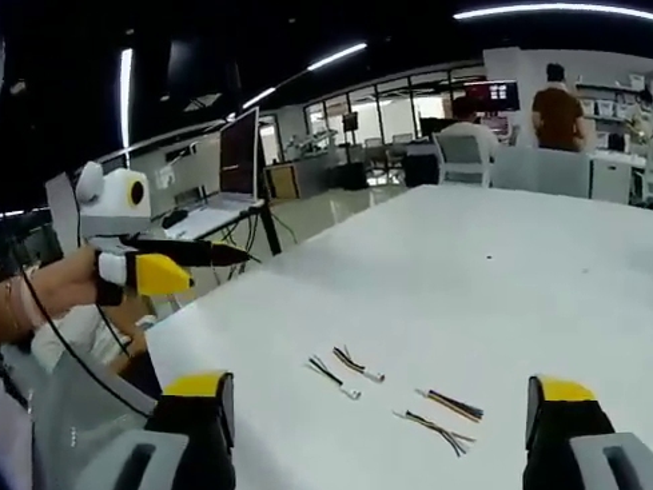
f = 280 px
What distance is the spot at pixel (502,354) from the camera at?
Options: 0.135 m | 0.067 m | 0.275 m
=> 0.275 m
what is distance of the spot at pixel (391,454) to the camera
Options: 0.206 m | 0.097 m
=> 0.206 m
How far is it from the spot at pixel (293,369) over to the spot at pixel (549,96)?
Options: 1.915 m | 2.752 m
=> 2.752 m
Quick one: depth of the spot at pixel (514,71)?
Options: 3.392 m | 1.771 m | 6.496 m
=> 3.392 m
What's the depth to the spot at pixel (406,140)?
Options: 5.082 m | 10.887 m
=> 5.082 m
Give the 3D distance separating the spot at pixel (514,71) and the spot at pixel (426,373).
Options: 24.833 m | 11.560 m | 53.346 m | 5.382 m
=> 5.382 m
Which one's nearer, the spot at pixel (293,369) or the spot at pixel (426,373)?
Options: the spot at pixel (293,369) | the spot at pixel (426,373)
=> the spot at pixel (426,373)
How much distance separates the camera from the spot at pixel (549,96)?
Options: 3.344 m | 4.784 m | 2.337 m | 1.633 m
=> 1.633 m
